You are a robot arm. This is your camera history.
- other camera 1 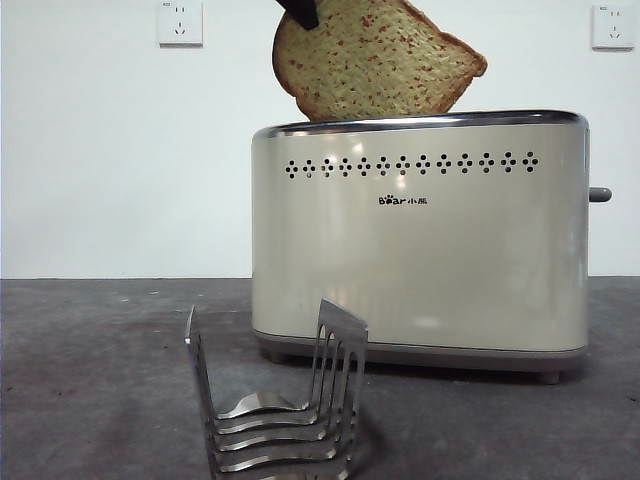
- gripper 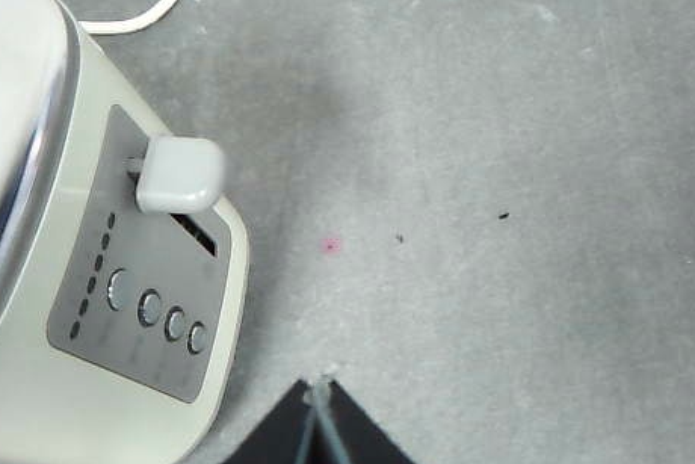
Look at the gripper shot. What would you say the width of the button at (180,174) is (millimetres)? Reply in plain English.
The width across the button at (180,174) works out to 30 millimeters.
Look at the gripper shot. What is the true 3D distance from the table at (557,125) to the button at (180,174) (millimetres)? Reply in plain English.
The button at (180,174) lies at a distance from the table at (557,125) of about 211 millimeters.
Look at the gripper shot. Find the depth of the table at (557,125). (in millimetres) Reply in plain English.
The distance between the lens and the table at (557,125) is 354 millimeters.
